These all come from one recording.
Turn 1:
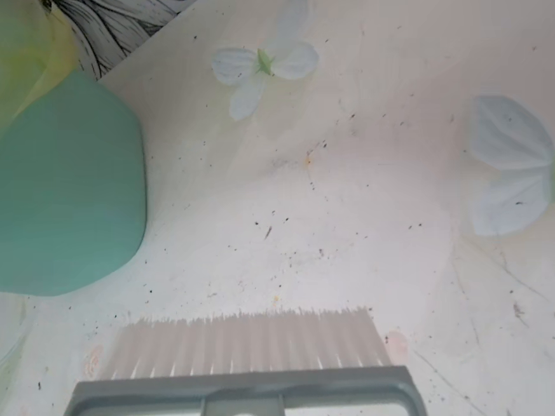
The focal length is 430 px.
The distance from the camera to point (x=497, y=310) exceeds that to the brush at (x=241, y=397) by 0.124 m.
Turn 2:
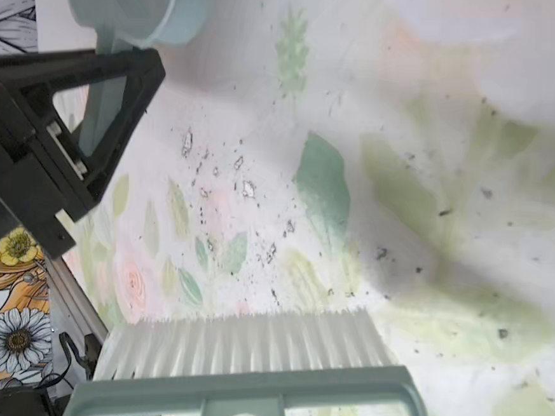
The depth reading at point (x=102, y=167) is 0.218 m.
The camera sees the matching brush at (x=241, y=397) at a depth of 0.115 m.
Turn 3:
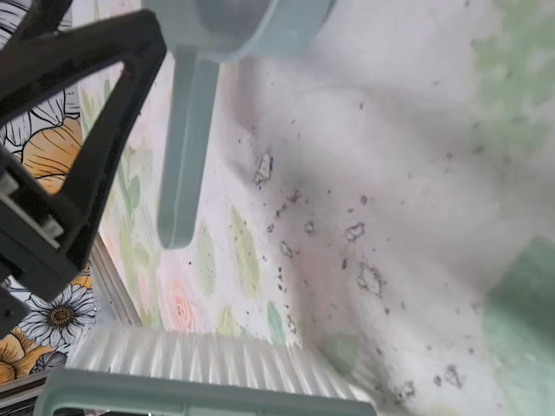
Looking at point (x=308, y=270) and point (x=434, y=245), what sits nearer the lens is point (x=434, y=245).
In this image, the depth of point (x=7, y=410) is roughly 0.617 m.
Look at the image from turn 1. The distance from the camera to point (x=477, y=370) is 0.238 m.
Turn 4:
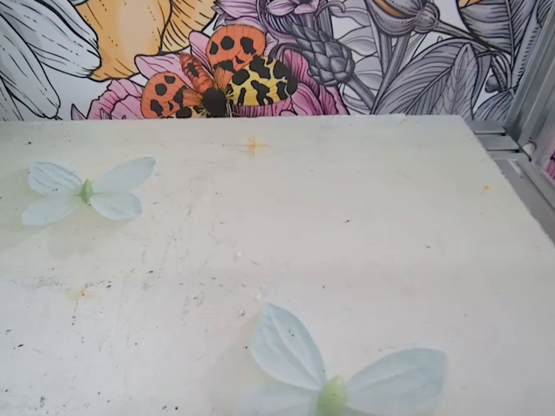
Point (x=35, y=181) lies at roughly 0.338 m from the camera.
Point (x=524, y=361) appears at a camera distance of 0.229 m.
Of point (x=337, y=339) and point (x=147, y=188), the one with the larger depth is point (x=147, y=188).
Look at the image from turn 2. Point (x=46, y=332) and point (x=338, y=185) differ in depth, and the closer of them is point (x=338, y=185).
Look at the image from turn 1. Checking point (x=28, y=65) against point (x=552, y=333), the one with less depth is point (x=552, y=333).
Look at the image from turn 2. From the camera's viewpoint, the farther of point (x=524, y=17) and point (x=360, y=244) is point (x=360, y=244).
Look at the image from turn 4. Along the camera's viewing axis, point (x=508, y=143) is 0.442 m out.
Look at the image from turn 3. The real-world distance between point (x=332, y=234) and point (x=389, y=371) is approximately 0.048 m.
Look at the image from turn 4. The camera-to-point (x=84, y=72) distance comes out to 0.416 m.
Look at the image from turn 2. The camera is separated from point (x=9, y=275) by 0.634 m.
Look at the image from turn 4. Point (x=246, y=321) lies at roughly 0.239 m from the camera.
